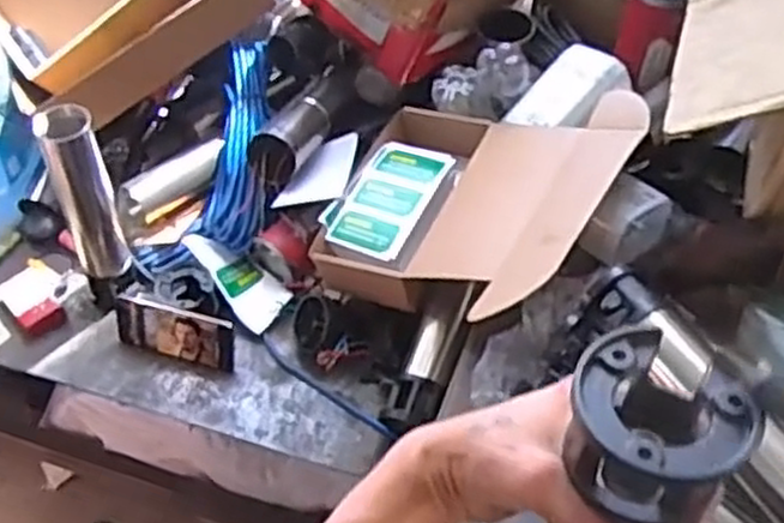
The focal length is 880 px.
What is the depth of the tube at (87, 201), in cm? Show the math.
Edges: (53, 102), (113, 279)
Real size: about 23.0 cm
Size in pixels = sqrt((113 - 53)^2 + (279 - 102)^2) = 187 px
Distance = focal length * real size / size in pixels = 880 * 23.0 / 187 = 108.2 cm
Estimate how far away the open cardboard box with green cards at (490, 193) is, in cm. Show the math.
Edges: (324, 285), (647, 106)
Real size: about 43.1 cm
Size in pixels = sqrt((647 - 324)^2 + (285 - 106)^2) = 369 px
Distance = focal length * real size / size in pixels = 880 * 43.1 / 369 = 102.8 cm
